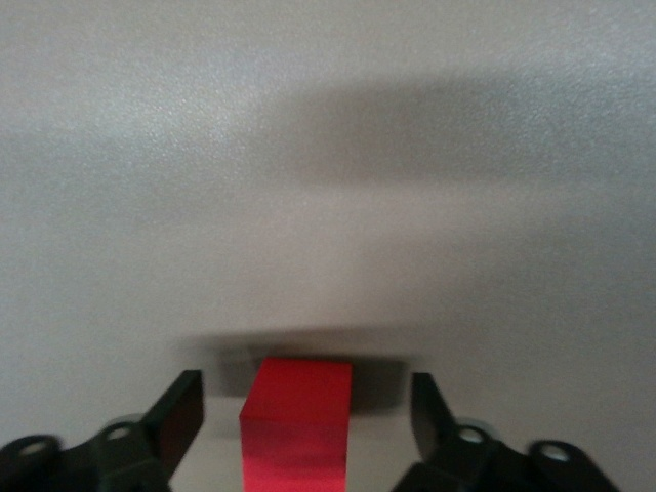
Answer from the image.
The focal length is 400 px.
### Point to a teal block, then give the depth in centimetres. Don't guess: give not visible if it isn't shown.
not visible

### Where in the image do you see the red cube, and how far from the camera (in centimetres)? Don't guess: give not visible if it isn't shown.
(x=295, y=423), 11.6 centimetres

